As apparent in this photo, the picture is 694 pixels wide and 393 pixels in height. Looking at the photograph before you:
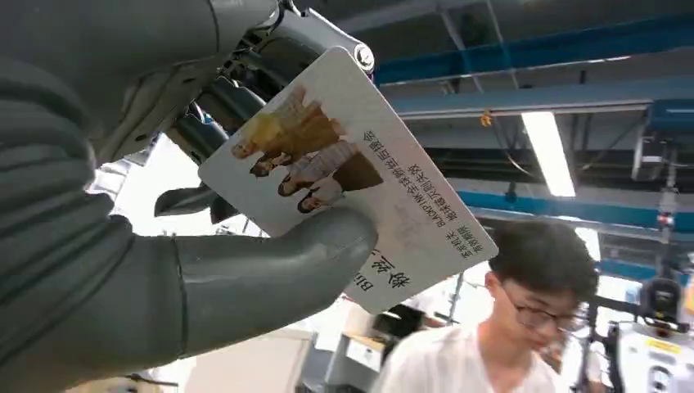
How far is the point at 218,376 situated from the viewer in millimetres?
473

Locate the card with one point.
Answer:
[348, 177]

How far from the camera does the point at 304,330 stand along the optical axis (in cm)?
56.2
